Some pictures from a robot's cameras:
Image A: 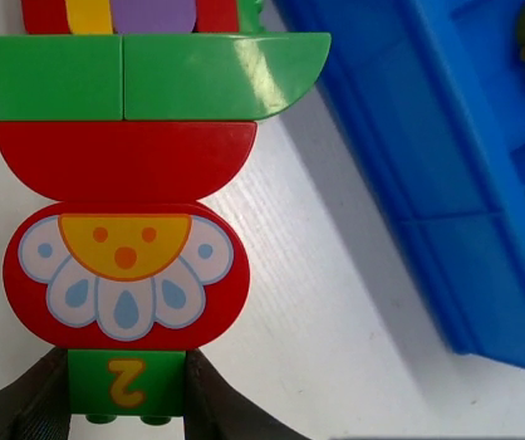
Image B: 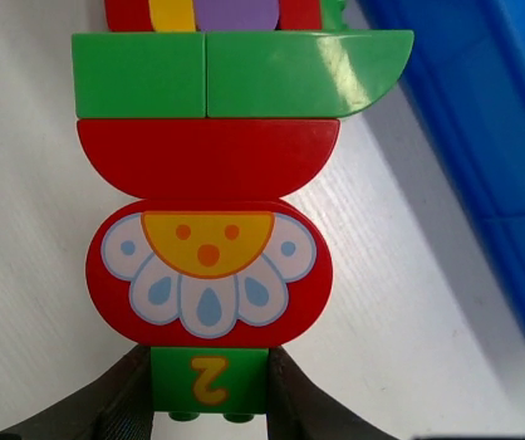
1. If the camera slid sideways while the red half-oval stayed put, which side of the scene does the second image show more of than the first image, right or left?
Left
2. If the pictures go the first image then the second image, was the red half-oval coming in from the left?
Yes
